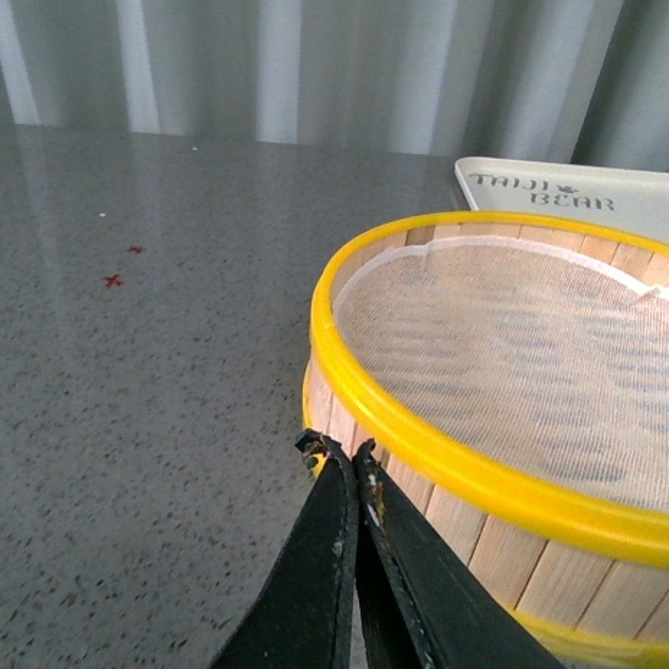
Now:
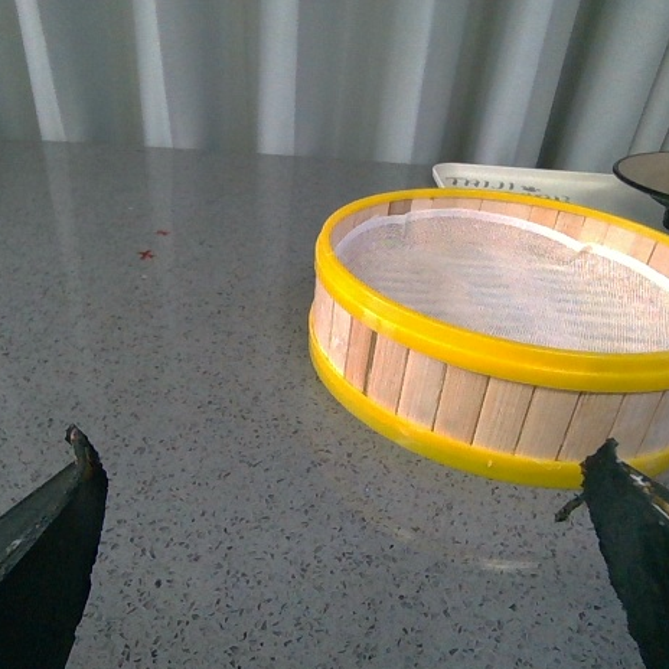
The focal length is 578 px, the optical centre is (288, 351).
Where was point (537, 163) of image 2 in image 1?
[574, 151]
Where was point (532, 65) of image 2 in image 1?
[573, 44]
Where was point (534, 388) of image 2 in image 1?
[614, 561]
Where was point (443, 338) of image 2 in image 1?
[485, 481]
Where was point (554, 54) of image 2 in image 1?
[599, 31]
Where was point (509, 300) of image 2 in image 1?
[557, 366]
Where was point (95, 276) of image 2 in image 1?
[49, 311]
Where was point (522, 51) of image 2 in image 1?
[562, 27]
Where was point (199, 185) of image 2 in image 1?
[186, 182]
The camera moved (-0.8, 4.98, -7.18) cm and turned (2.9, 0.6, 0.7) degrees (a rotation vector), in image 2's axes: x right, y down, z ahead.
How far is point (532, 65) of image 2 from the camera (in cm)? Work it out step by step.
In image 1: (573, 44)
Lens distortion: small
Without the rotation = (573, 44) rotated by (-2.9, -0.6, -0.7) degrees = (555, 79)
Disparity in x = 555 − 532 = 23 px
Pixels from centre = 555 − 288 = 267 px
Depth = (focal length × move right − pixels from centre × move ahead) / disparity = (578 × (-0.8) − 267 × (-7.18)) / 23 = (-462.4 − (-1917.06)) / 23 = 1454.66 / 23 = 63.2 cm
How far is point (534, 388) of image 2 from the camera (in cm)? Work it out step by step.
In image 1: (614, 561)
Lens distortion: small
Without the rotation = (614, 561) rotated by (-2.9, -0.6, -0.7) degrees = (615, 589)
Disparity in y = 589 − 388 = 201 px
Pixels from centre = 589 − 351 = 238 px
Depth = (focal length × move down − pixels from centre × move ahead) / disparity = (578 × 4.98 − 238 × (-7.18)) / 201 = (2878.44 − (-1708.84)) / 201 = 4587.28 / 201 = 22.8 cm
